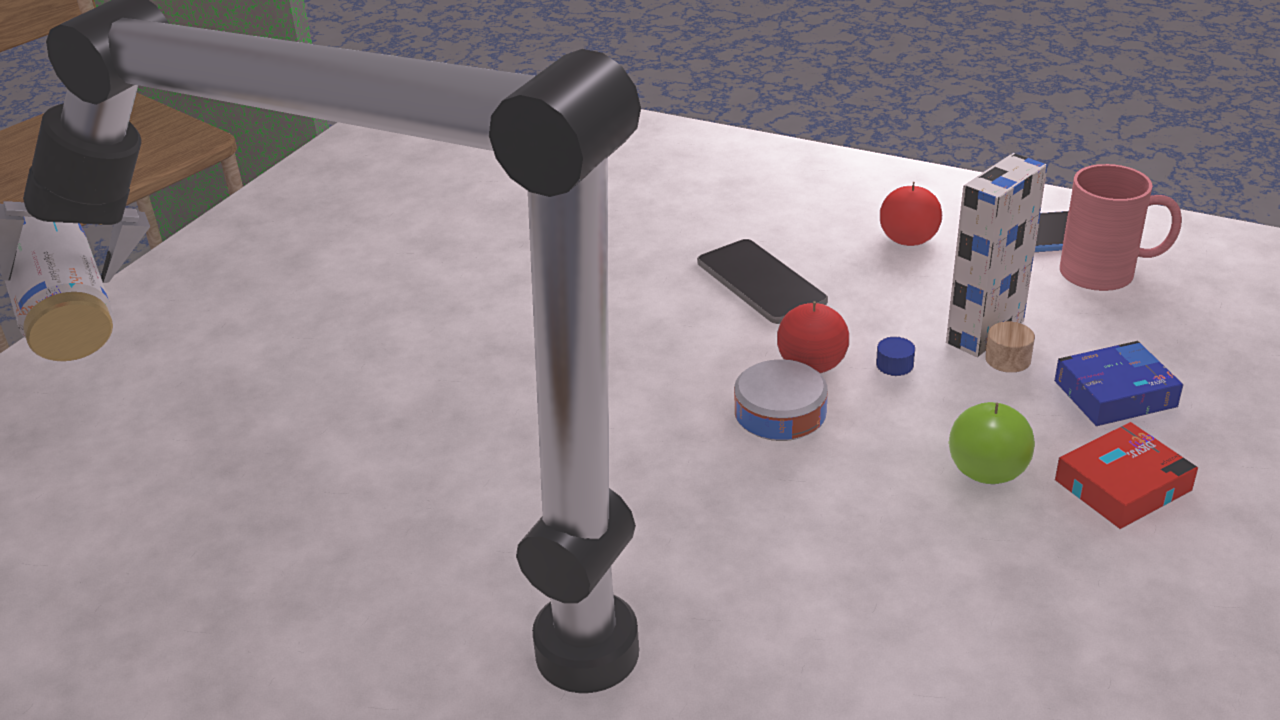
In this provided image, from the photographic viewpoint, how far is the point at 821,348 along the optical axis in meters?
1.264

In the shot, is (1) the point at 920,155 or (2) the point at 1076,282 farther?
(1) the point at 920,155

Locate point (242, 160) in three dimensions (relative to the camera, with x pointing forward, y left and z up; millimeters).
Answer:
(2846, 834, 418)

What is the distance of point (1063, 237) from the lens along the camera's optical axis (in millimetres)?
1469

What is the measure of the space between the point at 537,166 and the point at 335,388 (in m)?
0.640

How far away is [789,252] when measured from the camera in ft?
4.868

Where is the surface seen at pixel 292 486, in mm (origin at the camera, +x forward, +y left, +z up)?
(1205, 308, -112)

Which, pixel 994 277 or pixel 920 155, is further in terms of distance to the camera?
pixel 920 155

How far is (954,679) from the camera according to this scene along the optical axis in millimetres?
998

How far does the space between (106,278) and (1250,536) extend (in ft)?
3.158

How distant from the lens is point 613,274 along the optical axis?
1.463 m

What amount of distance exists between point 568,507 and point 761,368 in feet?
1.293

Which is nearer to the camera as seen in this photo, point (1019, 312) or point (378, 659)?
point (378, 659)

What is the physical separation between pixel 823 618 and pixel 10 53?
12.509 feet

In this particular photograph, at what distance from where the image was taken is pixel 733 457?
1.211 meters

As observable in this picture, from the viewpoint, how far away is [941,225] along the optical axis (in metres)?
1.516

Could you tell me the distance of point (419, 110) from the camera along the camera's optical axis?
790mm

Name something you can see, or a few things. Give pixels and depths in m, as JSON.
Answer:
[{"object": "cap", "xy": [895, 356], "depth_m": 1.286}, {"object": "phone", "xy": [760, 279], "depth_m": 1.428}]
